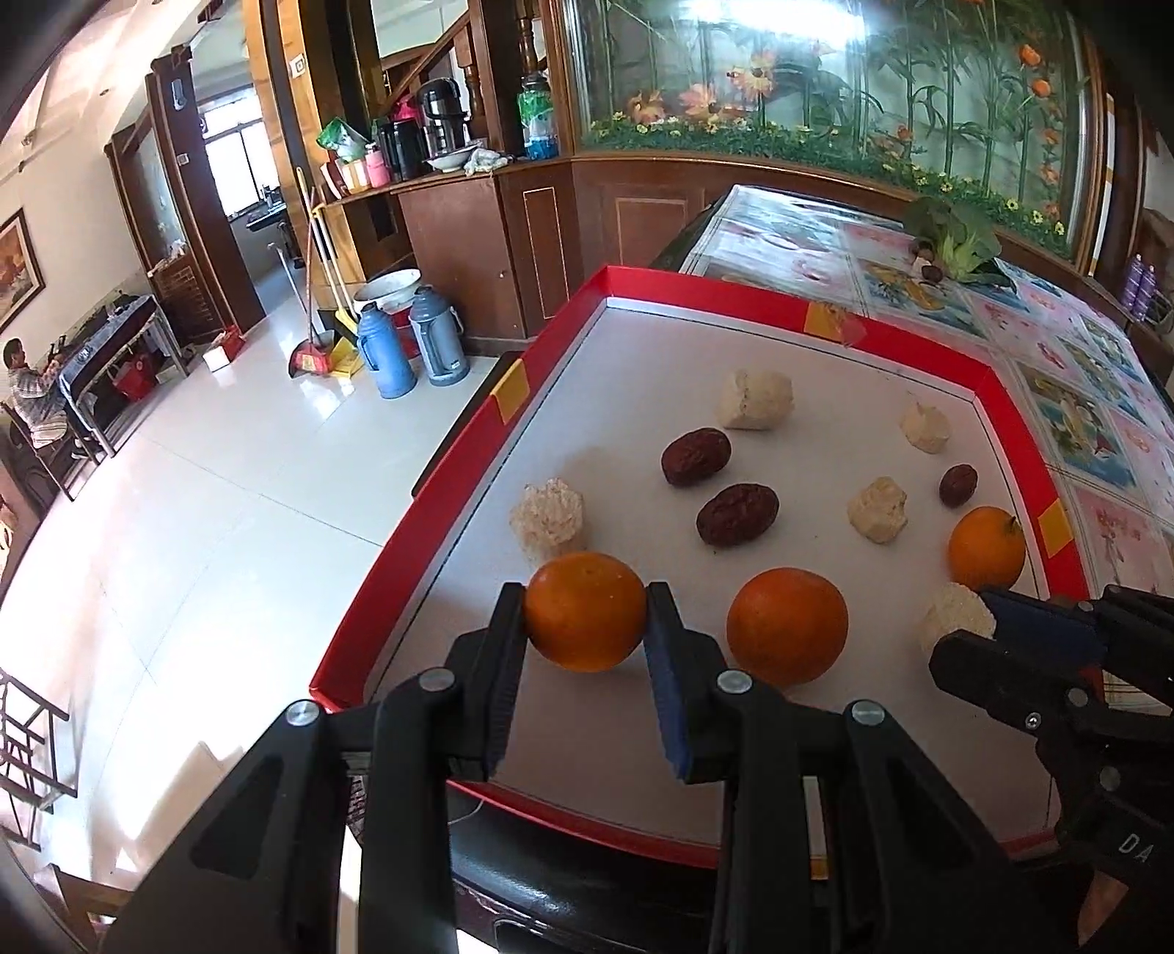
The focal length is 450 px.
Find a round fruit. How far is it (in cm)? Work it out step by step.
Pixel: (585, 607)
Opposite edges: (524, 612), (646, 612)
Apparent span = 646 - 524 = 122 px
Physical span: about 2.9 cm
Distance from the camera = focal length * physical span / apparent span = 450 * 2.9 / 122 = 10.7 cm
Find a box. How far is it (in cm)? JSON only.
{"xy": [230, 343], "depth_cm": 212.7}
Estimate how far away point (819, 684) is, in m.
0.109
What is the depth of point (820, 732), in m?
0.064
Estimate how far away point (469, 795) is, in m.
0.099
